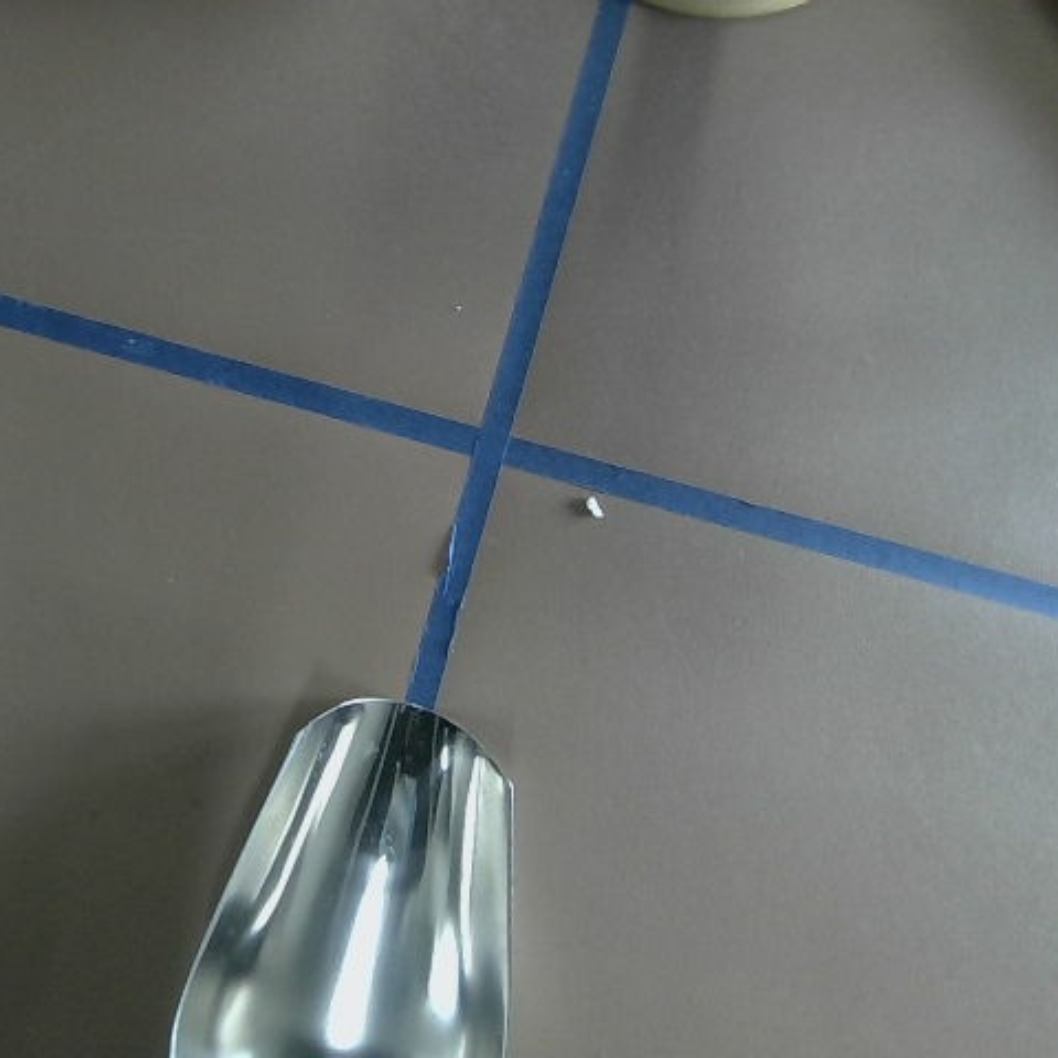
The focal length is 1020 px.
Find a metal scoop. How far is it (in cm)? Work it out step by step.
Pixel: (358, 942)
Endpoints: (232, 878), (510, 878)
Size in the image = 510 − 232 = 278 px
True size ≈ 8.9 cm
Distance = focal length × true size / size in the image = 1020 × 8.9 / 278 = 32.7 cm
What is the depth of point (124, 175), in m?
0.34
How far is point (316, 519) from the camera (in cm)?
33.7
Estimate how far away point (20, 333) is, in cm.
33.4
